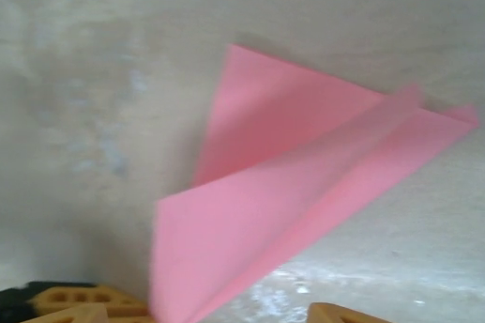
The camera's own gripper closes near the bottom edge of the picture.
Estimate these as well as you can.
- wrist view, how much up or down to line the jaws with the paper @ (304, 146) in meters? Just the number. Count down as positive.
= -0.021
- Along the approach vector, what's the offset from the TCP to the paper in meters? Just the number.
= 0.069
- Where does the paper sit laterally compared with the fingertips in meters? Just the number. Positive means right.
= +0.038
